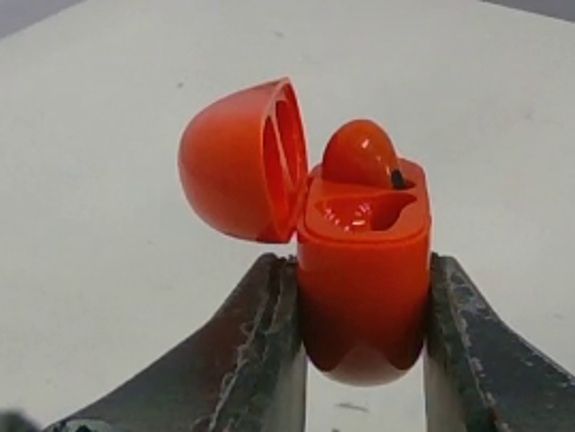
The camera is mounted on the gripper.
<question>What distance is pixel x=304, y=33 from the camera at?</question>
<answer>739 millimetres</answer>
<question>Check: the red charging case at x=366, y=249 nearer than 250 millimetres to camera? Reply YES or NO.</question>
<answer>YES</answer>
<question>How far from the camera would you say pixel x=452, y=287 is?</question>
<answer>123 millimetres</answer>
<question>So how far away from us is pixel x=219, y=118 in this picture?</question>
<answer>128 millimetres</answer>
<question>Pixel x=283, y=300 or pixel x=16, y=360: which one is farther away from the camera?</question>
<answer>pixel x=16, y=360</answer>
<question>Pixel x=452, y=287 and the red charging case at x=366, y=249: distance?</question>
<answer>15 millimetres</answer>
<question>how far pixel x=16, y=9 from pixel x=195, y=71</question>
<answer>207 millimetres</answer>
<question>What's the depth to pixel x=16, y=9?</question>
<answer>777 millimetres</answer>
